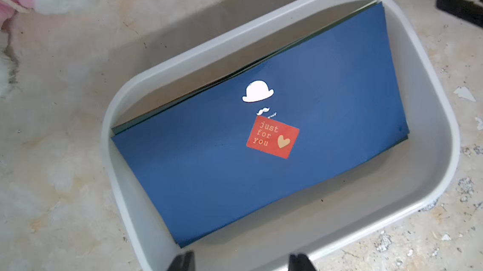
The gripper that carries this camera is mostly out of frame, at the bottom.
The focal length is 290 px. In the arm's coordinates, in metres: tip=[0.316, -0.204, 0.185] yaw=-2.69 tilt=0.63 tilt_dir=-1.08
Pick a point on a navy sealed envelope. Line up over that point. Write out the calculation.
Navy sealed envelope: at (230, 177)
Where the gripper would land: (251, 200)
Gap right in the image ≈ -0.017 m
Gap up in the image ≈ 0.018 m
Image right, in the arm's axes = (cos(yaw), sin(yaw)) = (cos(-2.69), sin(-2.69)) = (-0.900, -0.436)
Image up, in the arm's axes = (-sin(yaw), cos(yaw)) = (0.436, -0.900)
Move = gap right × image right + gap up × image up = -0.017 × (-0.900, -0.436) + 0.018 × (0.436, -0.900) = (0.023, -0.009) m
Target = tip + move = (0.316, -0.204) + (0.023, -0.009) = (0.339, -0.213) m
Distance to move = √(0.023² + (-0.009)²) = 0.025 m
Already lined up (within 0.02 m)? 0.025 ≥ 0.02, so no
